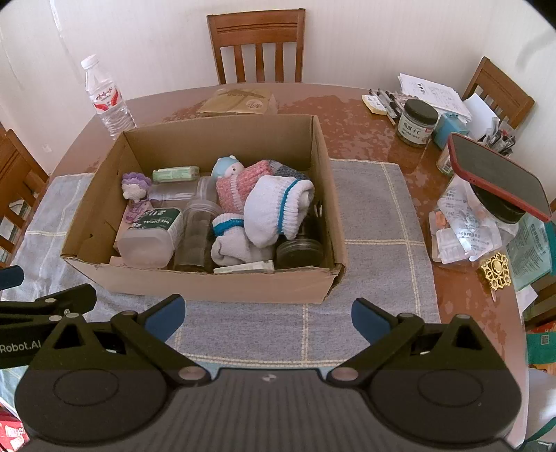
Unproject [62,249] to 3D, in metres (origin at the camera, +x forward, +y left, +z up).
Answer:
(0.216, 0.226, -0.013)

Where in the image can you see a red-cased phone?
[497,177]

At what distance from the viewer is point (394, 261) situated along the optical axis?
313 millimetres

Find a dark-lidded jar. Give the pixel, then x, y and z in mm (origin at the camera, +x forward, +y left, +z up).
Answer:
(300, 251), at (276, -33, -15)

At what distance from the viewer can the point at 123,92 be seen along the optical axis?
102.0 cm

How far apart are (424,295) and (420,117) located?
1.045 ft

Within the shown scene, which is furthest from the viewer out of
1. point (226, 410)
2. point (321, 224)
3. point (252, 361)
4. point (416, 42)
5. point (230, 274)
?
point (416, 42)

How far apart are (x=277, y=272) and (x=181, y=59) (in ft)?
3.817

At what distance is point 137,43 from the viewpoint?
80.3 cm

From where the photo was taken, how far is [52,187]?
425 millimetres

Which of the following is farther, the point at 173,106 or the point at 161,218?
the point at 173,106

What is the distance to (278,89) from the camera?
0.552 m

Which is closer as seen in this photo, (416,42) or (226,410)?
(226,410)

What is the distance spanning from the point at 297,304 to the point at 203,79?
3.742 feet

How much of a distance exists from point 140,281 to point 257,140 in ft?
0.785

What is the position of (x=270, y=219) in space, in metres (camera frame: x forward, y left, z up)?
(0.258, -0.001, 0.019)

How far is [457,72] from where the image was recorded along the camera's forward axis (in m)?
0.822

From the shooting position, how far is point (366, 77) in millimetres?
969

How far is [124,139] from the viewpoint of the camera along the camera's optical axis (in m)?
0.326
